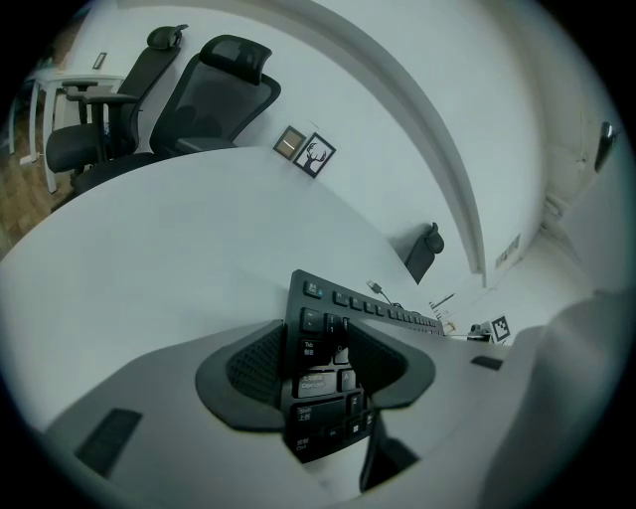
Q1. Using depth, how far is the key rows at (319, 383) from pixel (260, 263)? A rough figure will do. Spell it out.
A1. five inches

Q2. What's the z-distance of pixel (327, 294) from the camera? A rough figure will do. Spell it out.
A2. four inches

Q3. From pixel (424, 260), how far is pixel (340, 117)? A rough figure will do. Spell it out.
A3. forty-six inches

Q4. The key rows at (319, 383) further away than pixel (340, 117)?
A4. no

